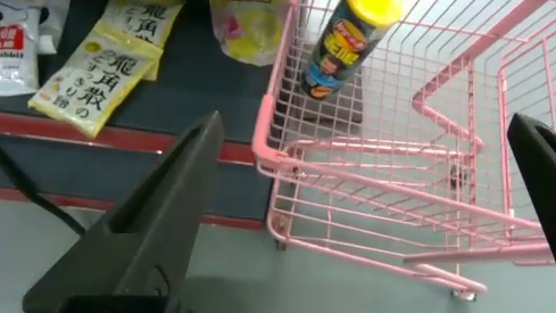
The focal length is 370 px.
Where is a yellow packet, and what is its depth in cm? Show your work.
Location: (80, 97)
Opposite edges: (61, 119), (130, 35)
Size in pixels = √((130 - 61)² + (119 - 35)²) = 109 px
True size ≈ 18.4 cm
Distance from the camera = focal length × true size / size in pixels = 370 × 18.4 / 109 = 62.5 cm
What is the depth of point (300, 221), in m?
1.07
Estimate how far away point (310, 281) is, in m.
1.06
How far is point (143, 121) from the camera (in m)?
0.63
